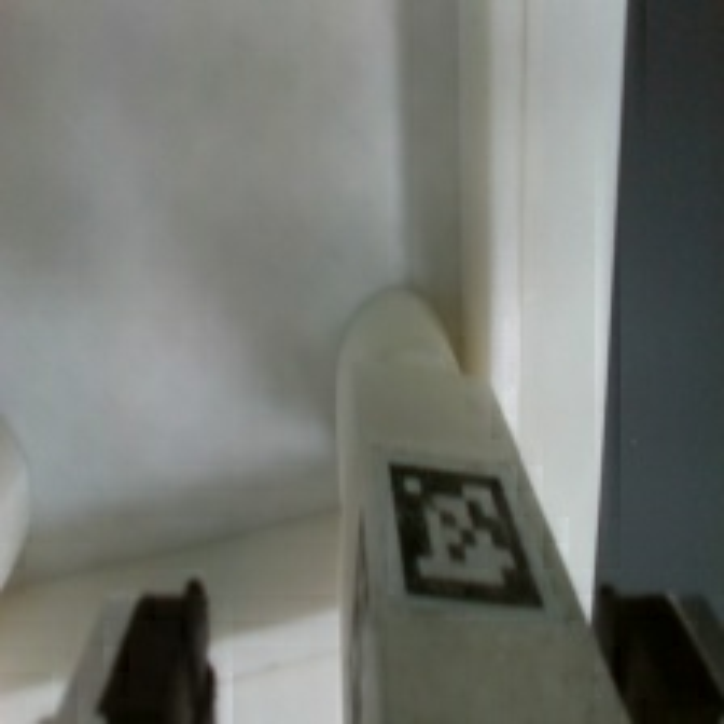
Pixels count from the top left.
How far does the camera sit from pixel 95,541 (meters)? approx. 0.138 metres
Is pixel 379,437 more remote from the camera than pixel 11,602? nope
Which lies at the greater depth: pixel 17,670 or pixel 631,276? pixel 631,276
